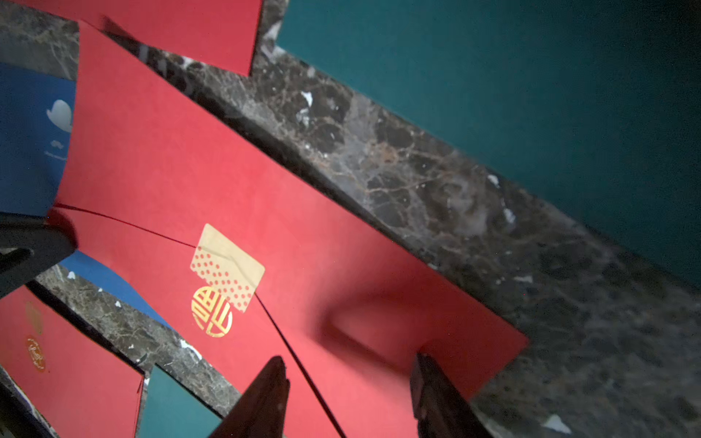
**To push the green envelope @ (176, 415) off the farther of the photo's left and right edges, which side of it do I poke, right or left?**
Left

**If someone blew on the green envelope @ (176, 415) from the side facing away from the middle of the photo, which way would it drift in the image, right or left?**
Right

